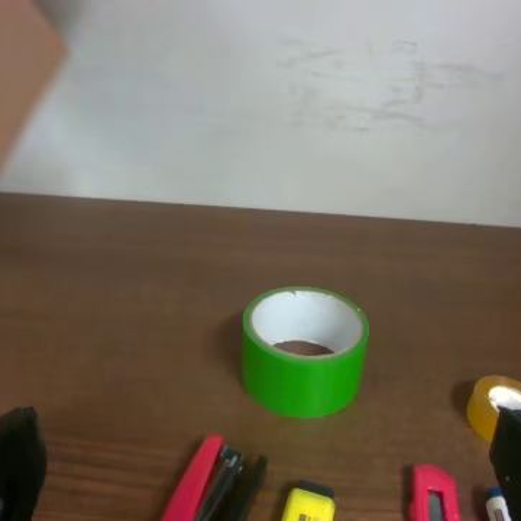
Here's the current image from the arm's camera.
**Question:** Loading items starting from the right side of the image, is the yellow tape roll seen at (500, 391) loaded after or before the green tape roll seen at (303, 385)?
**Answer:** before

**Question:** A bar sliding in from the left side of the image would reach which one last, the green tape roll seen at (303, 385) or the yellow tape roll seen at (500, 391)?
**Answer:** the yellow tape roll

